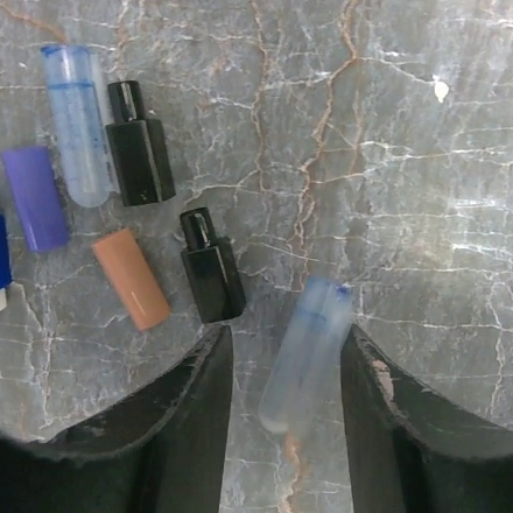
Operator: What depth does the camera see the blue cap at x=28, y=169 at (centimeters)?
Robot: 14.3 cm
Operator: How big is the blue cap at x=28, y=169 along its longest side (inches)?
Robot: 1.2 in
